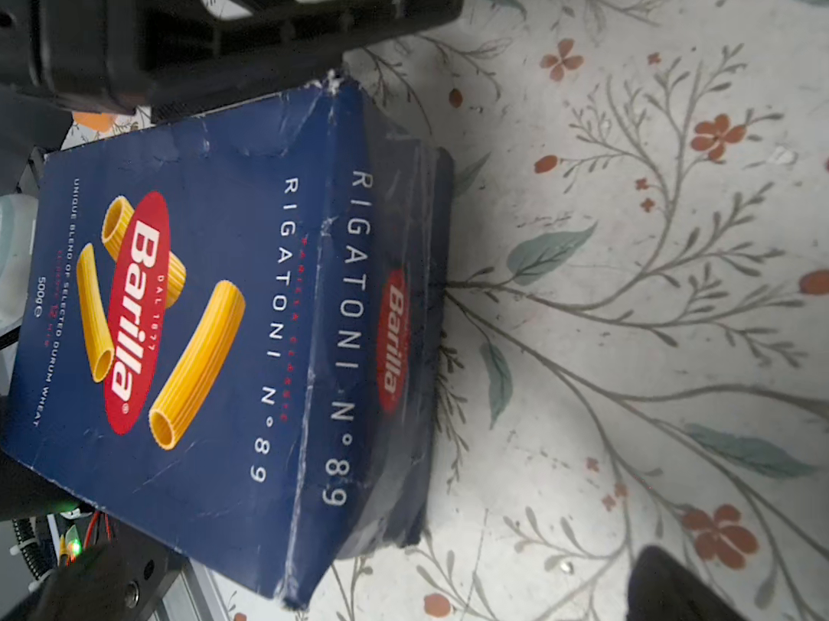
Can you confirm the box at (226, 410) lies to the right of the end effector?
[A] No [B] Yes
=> A
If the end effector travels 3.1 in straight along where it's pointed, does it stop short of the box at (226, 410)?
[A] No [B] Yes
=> A
